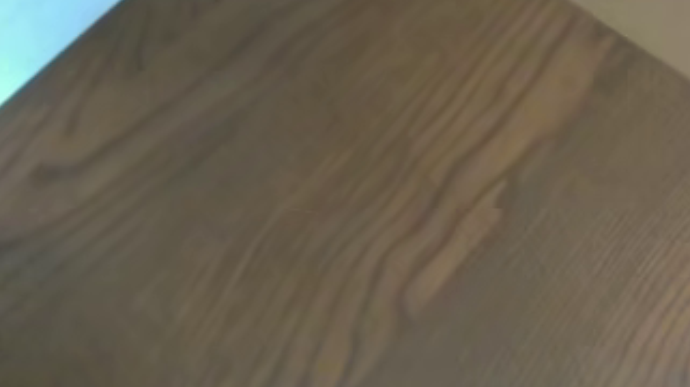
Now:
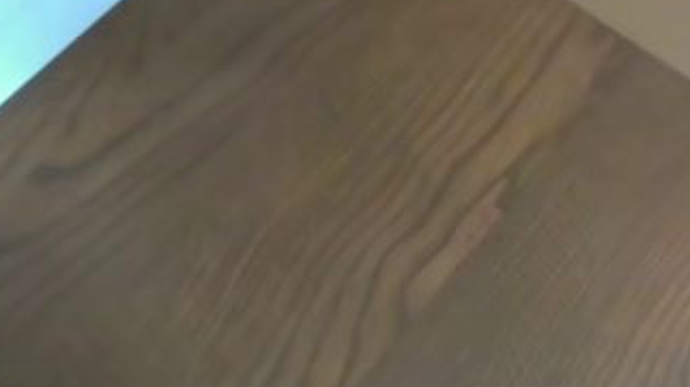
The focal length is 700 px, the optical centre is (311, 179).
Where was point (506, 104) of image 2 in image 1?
[506, 104]
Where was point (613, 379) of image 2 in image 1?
[613, 379]
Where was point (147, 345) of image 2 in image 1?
[147, 345]
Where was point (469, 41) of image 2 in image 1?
[469, 42]
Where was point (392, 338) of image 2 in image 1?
[392, 338]
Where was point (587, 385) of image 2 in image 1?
[587, 386]
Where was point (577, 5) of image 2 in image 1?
[577, 5]
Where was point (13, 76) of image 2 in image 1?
[13, 76]
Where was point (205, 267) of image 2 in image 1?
[205, 267]
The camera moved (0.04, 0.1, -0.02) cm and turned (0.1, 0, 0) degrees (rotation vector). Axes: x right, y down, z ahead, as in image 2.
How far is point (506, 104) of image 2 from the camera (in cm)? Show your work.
Match in image 1: (506, 104)
Lens distortion: small
Without the rotation = (506, 104) rotated by (-0.1, 0, 0) degrees = (506, 105)
Parallax in y = 105 − 104 = 1 px, too small to triangulate
Estimated depth ≈ 52.9 cm
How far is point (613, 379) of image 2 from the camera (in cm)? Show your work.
Match in image 1: (613, 379)
Lens distortion: small
Without the rotation = (613, 379) rotated by (-0.1, 0, 0) degrees = (613, 380)
Parallax in y = 380 − 379 = 1 px, too small to triangulate
Estimated depth ≈ 45.6 cm
